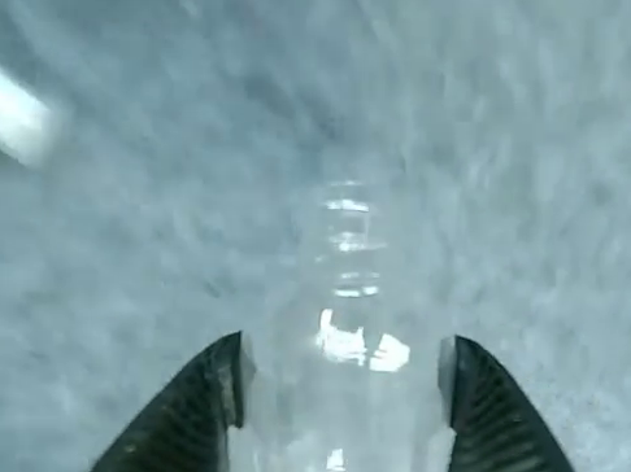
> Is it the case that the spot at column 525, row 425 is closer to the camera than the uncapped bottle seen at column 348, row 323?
Yes.
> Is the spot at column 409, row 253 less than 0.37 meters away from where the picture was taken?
Yes.
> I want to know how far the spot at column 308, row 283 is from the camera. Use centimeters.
17.8 centimeters.
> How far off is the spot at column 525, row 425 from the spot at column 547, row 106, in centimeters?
10.1 centimeters.
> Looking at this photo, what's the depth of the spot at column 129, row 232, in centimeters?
17.3 centimeters.
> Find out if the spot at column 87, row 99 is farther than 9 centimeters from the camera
Yes.
